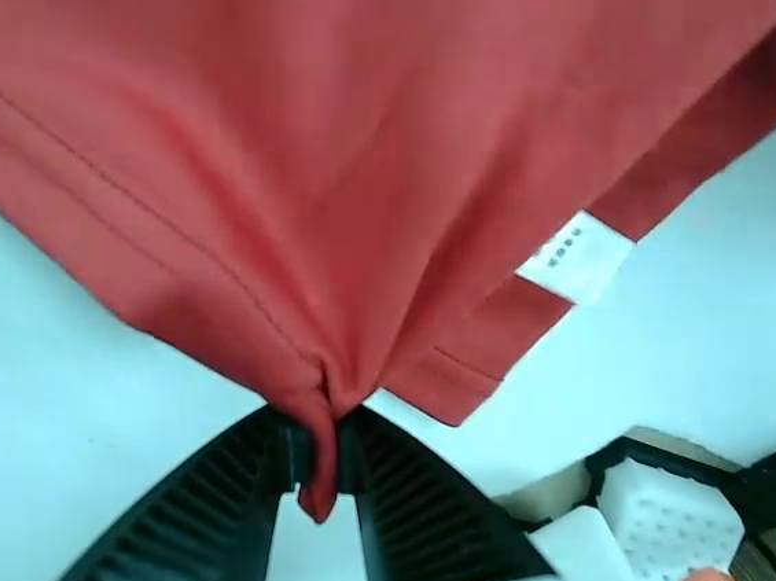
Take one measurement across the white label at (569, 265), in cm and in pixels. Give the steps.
Real size: about 2.3 cm
Edge pixels: (551, 292), (599, 223)
Size in the image = sqrt((599 - 551)^2 + (292 - 223)^2) = 84 px
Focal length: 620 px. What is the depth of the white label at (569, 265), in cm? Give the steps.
Distance from the camera = focal length * real size / size in the image = 620 * 2.3 / 84 = 17.0 cm
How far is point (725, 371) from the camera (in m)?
0.209
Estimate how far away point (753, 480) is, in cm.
23.8
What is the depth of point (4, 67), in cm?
12.9
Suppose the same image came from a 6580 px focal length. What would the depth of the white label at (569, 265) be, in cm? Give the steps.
Distance from the camera = focal length * real size / size in the image = 6580 * 2.3 / 84 = 180.2 cm
